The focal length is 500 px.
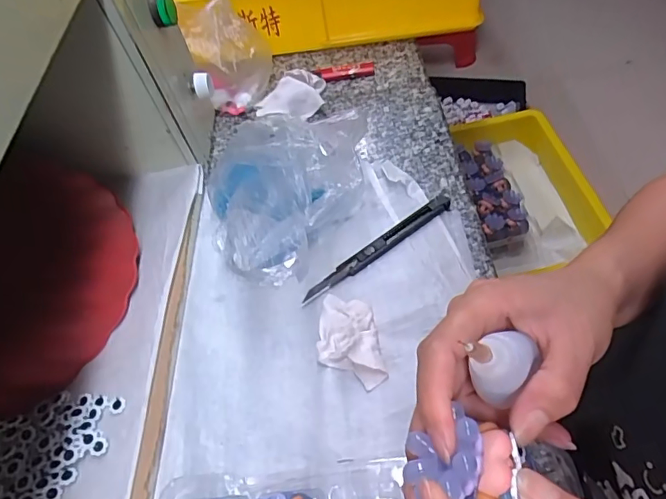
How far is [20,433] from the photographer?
0.392m

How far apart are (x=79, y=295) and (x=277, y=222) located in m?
0.161

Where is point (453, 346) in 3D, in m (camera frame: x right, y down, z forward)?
(0.047, 0.038, 0.195)

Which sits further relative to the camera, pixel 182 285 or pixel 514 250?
pixel 514 250

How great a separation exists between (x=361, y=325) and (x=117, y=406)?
19.1 centimetres

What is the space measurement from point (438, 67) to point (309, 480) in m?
2.111

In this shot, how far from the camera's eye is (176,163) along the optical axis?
0.538m

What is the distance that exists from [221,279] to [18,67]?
0.228m

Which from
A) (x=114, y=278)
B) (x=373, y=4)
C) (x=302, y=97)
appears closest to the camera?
(x=114, y=278)

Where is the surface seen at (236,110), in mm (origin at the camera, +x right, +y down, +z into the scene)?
(-115, -168, 620)

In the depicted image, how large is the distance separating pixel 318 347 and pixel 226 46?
1.256ft

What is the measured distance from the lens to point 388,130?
0.574 m

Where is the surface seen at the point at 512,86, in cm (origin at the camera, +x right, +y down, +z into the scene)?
(76.3, -69.5, 208.7)

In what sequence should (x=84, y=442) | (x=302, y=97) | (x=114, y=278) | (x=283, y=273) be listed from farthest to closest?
(x=302, y=97) → (x=114, y=278) → (x=84, y=442) → (x=283, y=273)

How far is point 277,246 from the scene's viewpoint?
0.369 metres

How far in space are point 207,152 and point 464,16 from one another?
0.405m

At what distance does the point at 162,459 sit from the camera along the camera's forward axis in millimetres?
385

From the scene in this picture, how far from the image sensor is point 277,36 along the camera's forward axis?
2.261 ft

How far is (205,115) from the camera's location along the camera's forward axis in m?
0.588

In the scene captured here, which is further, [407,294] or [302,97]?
[302,97]

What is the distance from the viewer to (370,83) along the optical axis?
64.5cm

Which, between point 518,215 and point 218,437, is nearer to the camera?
point 218,437

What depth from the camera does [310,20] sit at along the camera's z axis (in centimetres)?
66.5
